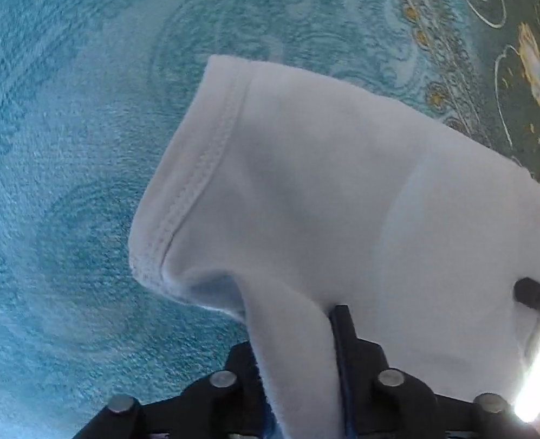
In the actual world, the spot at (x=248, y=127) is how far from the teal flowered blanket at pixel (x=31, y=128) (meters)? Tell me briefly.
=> approx 0.093 m
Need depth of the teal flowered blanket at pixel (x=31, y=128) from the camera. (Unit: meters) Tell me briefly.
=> About 0.109 m from the camera.
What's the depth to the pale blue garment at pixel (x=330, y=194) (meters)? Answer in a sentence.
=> That's 0.133 m.
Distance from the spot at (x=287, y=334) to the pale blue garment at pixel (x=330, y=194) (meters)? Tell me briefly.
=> 0.063 m or so.
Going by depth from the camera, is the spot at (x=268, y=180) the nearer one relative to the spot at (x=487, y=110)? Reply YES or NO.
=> YES.
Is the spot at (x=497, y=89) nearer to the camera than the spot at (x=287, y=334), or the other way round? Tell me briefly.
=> The spot at (x=287, y=334), it seems.
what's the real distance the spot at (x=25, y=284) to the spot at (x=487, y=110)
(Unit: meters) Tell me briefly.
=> Just about 0.289 m.
